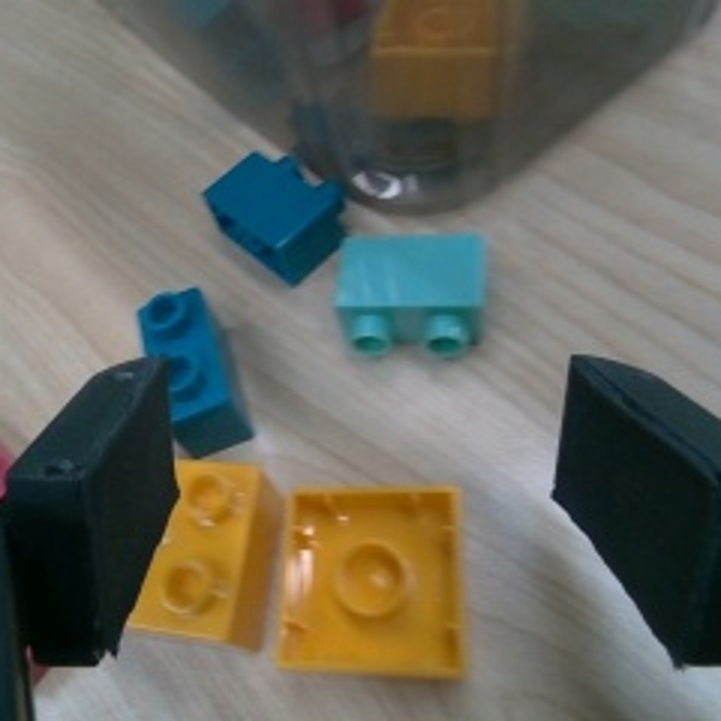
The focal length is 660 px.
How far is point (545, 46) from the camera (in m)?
0.134
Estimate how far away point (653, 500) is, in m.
0.075
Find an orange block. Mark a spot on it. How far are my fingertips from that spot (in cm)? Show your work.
Where the fingertips would meet: pixel (365, 398), depth ≈ 11.2 cm
Orange block: pixel (371, 608), depth ≈ 11.3 cm
Ahead = object depth − fingertip depth = 11.3 − 11.2 = 0.1 cm
Right of the fingertips ≈ 0.1 cm
Down from the fingertips ≈ 3.6 cm
Total distance = √(ahead² + right² + down²) = √(0.1² + 0.1² + 3.6²) = 3.6 cm
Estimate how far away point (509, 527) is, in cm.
12.5
